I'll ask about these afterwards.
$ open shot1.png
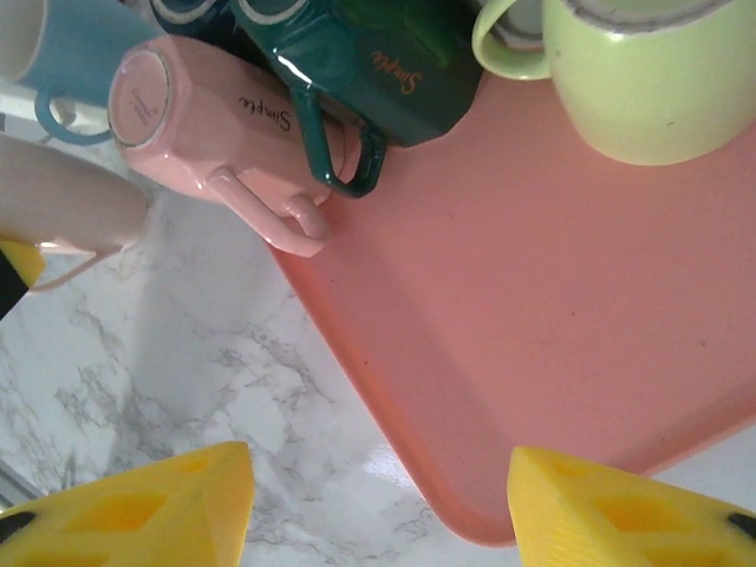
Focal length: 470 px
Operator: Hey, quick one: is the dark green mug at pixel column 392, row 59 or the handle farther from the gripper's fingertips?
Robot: the handle
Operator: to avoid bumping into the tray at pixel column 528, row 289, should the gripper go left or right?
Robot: left
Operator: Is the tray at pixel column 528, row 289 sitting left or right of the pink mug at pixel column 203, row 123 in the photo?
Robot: right
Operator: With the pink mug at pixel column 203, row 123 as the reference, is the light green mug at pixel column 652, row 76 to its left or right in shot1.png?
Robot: right
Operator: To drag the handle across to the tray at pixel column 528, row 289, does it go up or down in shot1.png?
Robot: down
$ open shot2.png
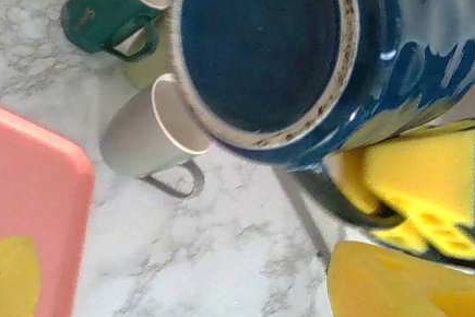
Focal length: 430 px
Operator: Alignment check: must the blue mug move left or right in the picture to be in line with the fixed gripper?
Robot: left
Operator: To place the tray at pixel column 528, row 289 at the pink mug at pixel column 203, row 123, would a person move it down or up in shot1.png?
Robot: up
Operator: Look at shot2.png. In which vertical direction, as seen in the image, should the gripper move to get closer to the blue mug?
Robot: up
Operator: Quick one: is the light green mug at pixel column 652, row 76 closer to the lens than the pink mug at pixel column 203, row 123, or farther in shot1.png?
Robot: closer
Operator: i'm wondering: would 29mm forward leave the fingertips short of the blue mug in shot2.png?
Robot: yes
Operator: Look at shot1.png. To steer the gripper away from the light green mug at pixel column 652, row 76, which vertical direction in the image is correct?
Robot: down
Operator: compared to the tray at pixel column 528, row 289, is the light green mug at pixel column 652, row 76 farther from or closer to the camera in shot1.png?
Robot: closer
